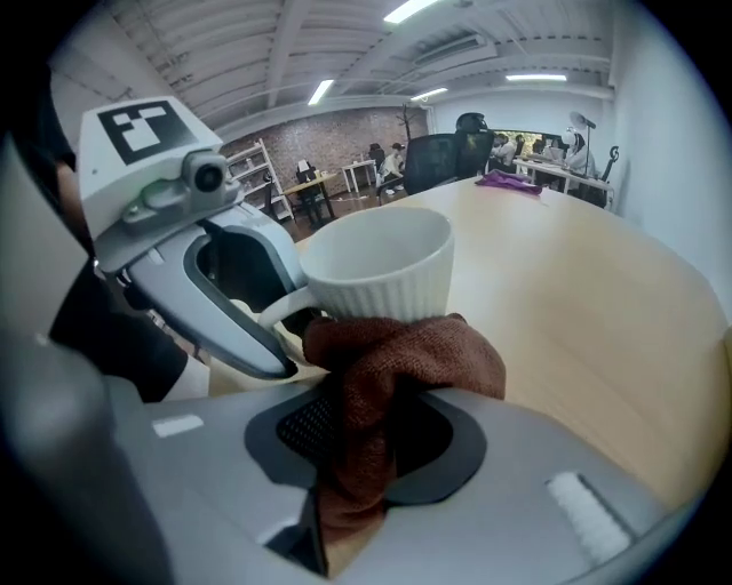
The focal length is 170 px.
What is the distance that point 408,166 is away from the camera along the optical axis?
1.280 meters

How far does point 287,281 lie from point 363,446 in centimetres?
11.1

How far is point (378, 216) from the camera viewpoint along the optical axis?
127mm

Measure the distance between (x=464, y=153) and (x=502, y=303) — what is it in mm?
1486

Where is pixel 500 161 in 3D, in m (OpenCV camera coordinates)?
(2.569, -2.499, 2.423)

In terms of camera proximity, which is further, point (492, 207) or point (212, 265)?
point (492, 207)

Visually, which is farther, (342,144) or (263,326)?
(342,144)

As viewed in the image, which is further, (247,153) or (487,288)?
(247,153)

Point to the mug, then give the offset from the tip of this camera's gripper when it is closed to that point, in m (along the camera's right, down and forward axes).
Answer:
(380, 266), offset (0.016, -0.071, 0.030)

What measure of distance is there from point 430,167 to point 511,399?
5.062ft

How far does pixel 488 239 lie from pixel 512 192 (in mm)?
356

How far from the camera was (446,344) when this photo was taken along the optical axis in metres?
0.070

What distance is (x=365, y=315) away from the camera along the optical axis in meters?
0.077

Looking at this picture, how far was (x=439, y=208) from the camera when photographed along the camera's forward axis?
383 millimetres

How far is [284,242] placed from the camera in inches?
4.27

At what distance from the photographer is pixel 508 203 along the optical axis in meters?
0.348

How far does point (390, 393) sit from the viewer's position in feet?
0.268

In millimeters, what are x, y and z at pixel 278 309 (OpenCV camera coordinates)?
(-45, 10, 79)
